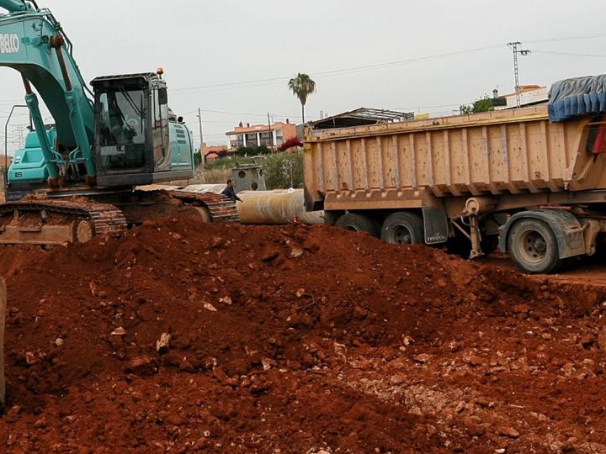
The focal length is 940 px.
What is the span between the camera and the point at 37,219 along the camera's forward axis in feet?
37.2

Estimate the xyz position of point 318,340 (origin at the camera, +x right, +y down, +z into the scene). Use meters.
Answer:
(0.11, 1.03, 8.90)

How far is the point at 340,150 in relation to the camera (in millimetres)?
15829

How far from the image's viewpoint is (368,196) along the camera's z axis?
15441 millimetres

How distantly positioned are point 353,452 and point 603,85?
8.70 metres

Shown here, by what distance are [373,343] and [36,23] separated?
5.22m

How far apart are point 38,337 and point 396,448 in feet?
10.7

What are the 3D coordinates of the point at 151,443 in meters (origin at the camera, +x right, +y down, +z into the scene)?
(-0.96, 1.34, 5.90)

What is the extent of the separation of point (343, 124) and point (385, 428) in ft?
37.3

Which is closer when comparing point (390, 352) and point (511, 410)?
point (511, 410)

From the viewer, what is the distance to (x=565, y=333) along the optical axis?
964 centimetres

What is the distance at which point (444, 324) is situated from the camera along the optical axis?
31.9 ft

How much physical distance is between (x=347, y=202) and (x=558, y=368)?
25.5 feet

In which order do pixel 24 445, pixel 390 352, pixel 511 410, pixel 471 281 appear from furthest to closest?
pixel 471 281
pixel 390 352
pixel 511 410
pixel 24 445

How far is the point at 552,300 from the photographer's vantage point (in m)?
10.9

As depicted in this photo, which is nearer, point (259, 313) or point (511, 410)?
point (511, 410)

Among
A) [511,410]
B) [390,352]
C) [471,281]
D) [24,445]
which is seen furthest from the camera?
[471,281]

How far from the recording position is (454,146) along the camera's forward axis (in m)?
14.2

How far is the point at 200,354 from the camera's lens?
7.82 m

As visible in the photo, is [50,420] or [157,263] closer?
[50,420]

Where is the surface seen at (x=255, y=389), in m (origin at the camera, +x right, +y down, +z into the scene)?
(-0.38, 1.19, 7.10)

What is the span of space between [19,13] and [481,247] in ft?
25.2

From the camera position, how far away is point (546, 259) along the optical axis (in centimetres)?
1341
